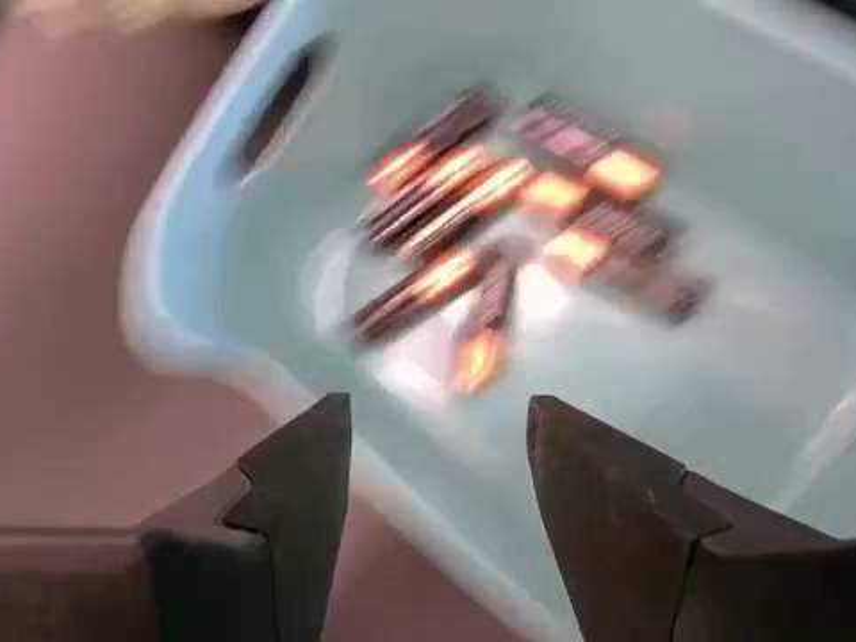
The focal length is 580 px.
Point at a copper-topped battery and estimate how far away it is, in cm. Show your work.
Pixel: (591, 150)
Edges: (526, 106), (649, 191)
Apparent size = √((649 - 526)² + (191 - 106)²) = 150 px
Real size ≈ 5.1 cm
Depth = focal length · real size / apparent size = 580 · 5.1 / 150 = 19.7 cm
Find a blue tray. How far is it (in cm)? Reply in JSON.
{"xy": [785, 393], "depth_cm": 18.7}
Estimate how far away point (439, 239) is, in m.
0.204
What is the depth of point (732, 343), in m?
0.192
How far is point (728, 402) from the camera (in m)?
0.188
